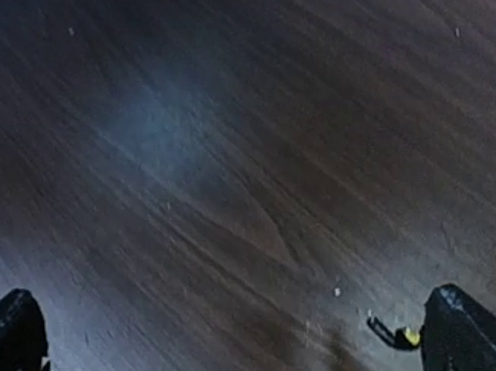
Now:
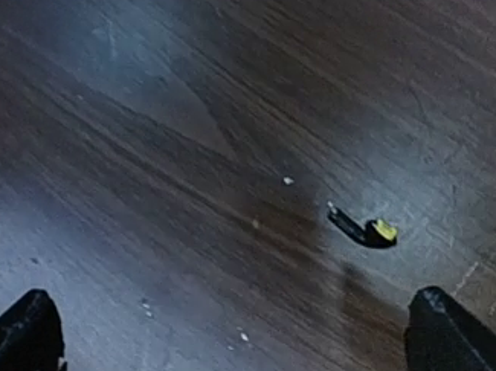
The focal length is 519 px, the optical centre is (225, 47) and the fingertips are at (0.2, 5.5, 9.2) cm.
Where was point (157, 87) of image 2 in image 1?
[237, 206]
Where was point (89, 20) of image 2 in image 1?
[182, 142]
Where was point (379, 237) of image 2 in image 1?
[406, 341]
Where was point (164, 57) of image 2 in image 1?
[244, 181]
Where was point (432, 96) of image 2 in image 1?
[458, 234]
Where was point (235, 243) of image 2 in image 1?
[289, 337]
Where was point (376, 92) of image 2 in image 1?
[415, 228]
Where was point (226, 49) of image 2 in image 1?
[297, 182]
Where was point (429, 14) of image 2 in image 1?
[463, 167]
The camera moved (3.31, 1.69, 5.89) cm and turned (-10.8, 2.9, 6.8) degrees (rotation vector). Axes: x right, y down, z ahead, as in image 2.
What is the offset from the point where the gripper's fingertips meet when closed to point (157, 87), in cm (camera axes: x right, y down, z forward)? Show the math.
Same point in image 1: (237, 206)
Lens distortion: small
Corrected for the turn = (237, 206) rotated by (10.8, -2.9, -6.8) degrees = (223, 103)
Disparity in x = 223 - 157 = 66 px
Pixels from centre = 223 - 225 = -2 px
Depth = (focal length * move right - pixels from centre * move ahead) / disparity = (519 * 3.31 - (-2) * 5.89) / 66 = (1717.89 - (-11.78)) / 66 = 1729.67 / 66 = 26.2 cm
Right of the camera = (x - centre x) * depth / focal length = (157 - 225) * 26.2 / 519 = -3.4 cm
Down from the camera = (y - centre y) * depth / focal length = (87 - 47) * 26.2 / 519 = 2.0 cm
From the fingertips = (right, down, depth) - fingertips = (-3.4, 2.0, 26.2) - (0.2, 5.5, 9.2) = (-3.6, -3.5, 17.0) cm
Between the fingers? no
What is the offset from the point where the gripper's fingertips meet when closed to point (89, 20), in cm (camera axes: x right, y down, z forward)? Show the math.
Same point in image 1: (182, 142)
Lens distortion: small
Corrected for the turn = (182, 142) rotated by (10.8, -2.9, -6.8) degrees = (162, 49)
Disparity in x = 162 - 89 = 73 px
Pixels from centre = 162 - 225 = -63 px
Depth = (focal length * move right - pixels from centre * move ahead) / disparity = (519 * 3.31 - (-63) * 5.89) / 73 = (1717.89 - (-371.07)) / 73 = 2088.96 / 73 = 28.6 cm
Right of the camera ~ -7.7 cm
Down from the camera ~ -1.5 cm
From the fingertips = (right, down, depth) - fingertips = (-7.7, -1.5, 28.6) - (0.2, 5.5, 9.2) = (-7.9, -7.0, 19.4) cm
Between the fingers? no
